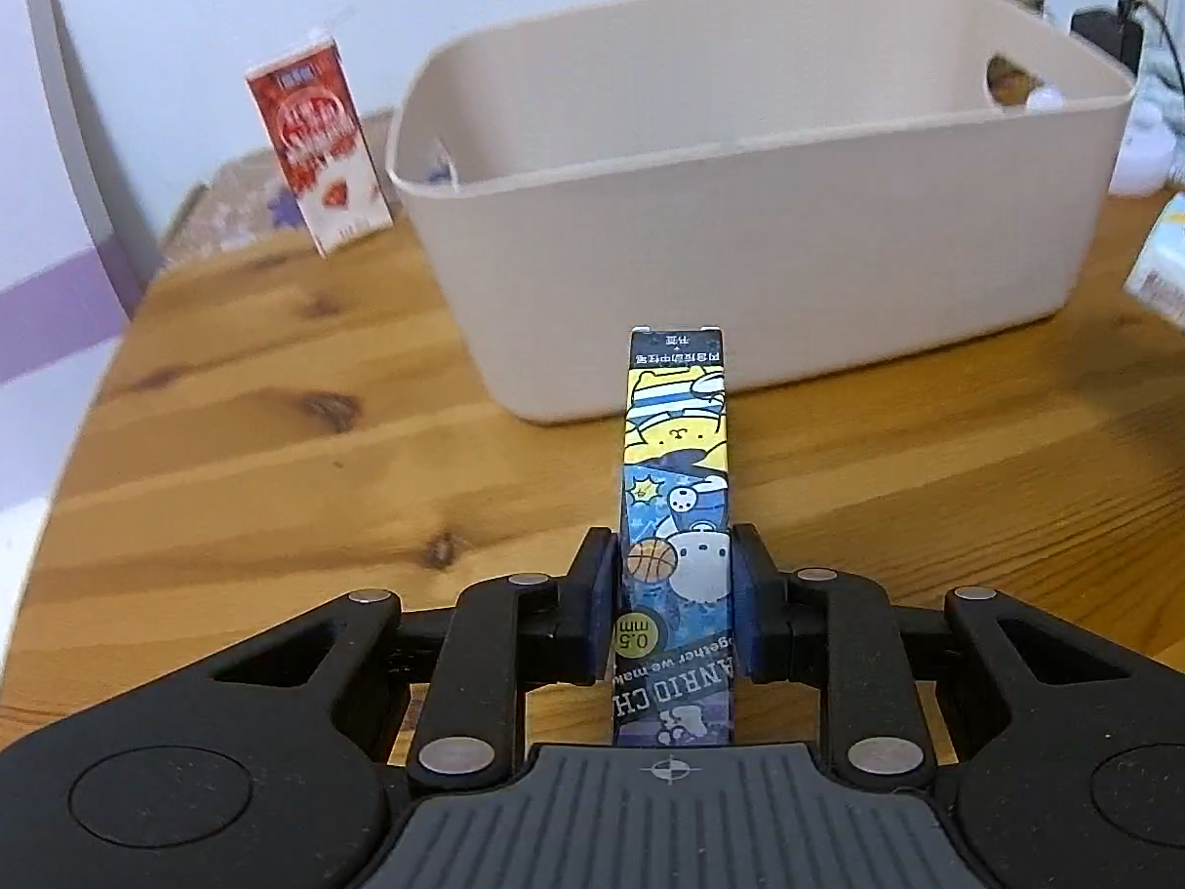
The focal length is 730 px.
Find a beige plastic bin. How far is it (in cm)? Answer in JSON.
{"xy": [796, 169], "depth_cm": 21.1}
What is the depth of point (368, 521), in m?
0.27
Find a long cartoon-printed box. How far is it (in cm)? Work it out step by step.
Pixel: (676, 595)
Endpoints: (620, 537), (728, 537)
Size in the image = 728 − 620 = 108 px
Real size ≈ 2.0 cm
Distance from the camera = focal length × real size ÷ size in the image = 730 × 2.0 ÷ 108 = 13.5 cm
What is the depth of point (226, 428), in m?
0.32
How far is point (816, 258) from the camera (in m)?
0.24
